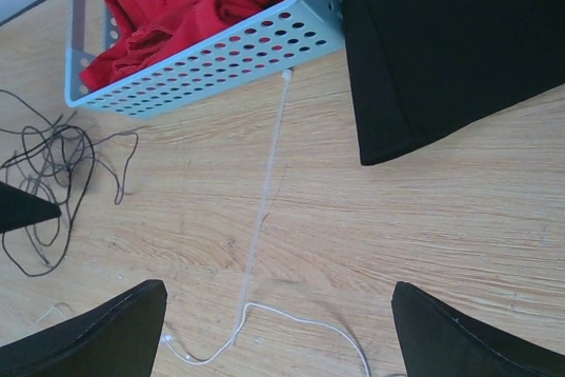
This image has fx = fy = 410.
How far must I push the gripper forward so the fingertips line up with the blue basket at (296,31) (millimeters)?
Along the tool axis, the blue basket at (296,31) sits beyond the tool tip by 213mm.
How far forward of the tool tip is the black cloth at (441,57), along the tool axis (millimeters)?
Moving straight along its axis, the tool tip reaches the level of the black cloth at (441,57) after 163mm.
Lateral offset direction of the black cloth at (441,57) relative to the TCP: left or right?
In this image, the black cloth at (441,57) sits on the gripper's right.
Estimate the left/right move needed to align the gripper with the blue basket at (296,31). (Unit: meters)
The TCP must translate sideways to align with the blue basket at (296,31), by 0.019m right.
